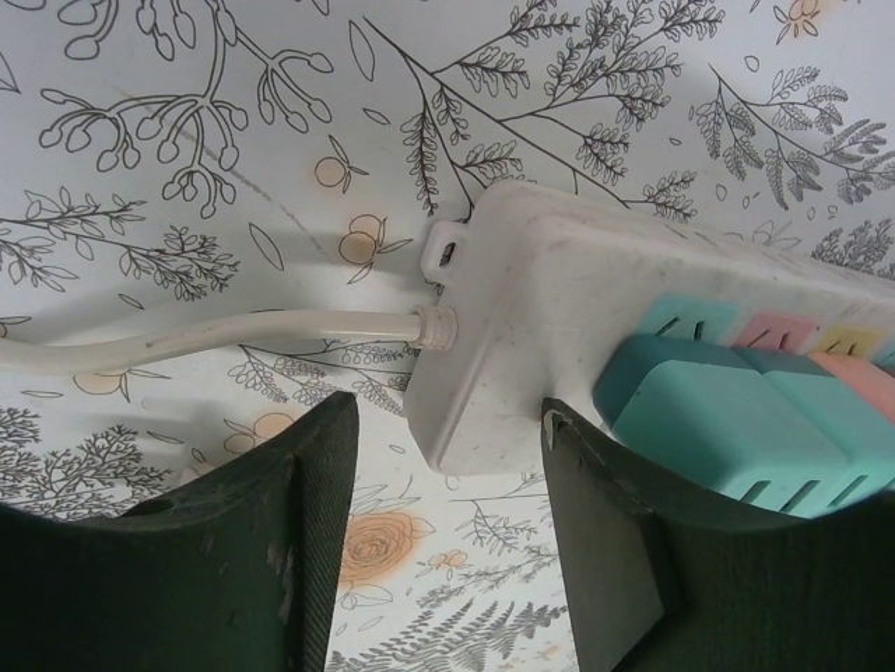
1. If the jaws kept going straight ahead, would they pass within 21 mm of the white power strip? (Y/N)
N
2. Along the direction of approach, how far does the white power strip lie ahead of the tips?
7 mm
